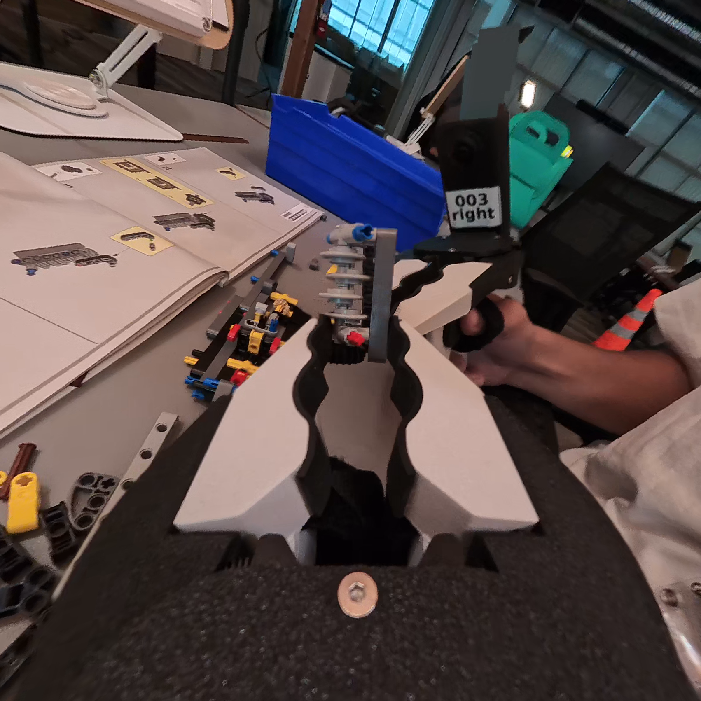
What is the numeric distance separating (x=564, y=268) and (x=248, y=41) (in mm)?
5653

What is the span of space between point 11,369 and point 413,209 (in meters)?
0.464

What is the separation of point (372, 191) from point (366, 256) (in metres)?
0.410

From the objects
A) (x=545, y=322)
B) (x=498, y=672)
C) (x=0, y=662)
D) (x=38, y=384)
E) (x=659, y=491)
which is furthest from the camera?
(x=545, y=322)

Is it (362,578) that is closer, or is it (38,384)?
(362,578)

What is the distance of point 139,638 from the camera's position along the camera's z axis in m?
0.045

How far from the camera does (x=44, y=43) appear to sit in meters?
2.475

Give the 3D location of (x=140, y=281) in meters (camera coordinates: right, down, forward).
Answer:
(-0.144, -0.048, 0.238)

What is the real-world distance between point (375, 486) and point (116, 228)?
0.275 meters

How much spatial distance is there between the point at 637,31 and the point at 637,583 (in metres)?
6.954

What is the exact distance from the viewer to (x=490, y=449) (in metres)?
0.076

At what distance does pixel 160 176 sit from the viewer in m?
0.382

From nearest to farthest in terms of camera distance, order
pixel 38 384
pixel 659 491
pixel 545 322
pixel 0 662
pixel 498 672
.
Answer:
pixel 498 672 → pixel 0 662 → pixel 38 384 → pixel 659 491 → pixel 545 322

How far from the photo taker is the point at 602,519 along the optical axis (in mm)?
61

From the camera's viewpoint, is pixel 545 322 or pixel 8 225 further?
pixel 545 322

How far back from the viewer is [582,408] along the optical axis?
33.4 centimetres

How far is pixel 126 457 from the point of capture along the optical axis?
0.167 m

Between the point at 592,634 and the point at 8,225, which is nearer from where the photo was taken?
the point at 592,634

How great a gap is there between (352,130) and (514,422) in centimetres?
70.6

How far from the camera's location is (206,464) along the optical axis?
0.245 ft

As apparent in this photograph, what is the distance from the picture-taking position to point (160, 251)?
0.872 ft

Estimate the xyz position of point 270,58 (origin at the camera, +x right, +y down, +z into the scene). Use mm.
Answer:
(-1121, -4189, 5004)

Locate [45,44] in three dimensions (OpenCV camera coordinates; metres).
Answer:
(-2.107, -2.121, 2.494)
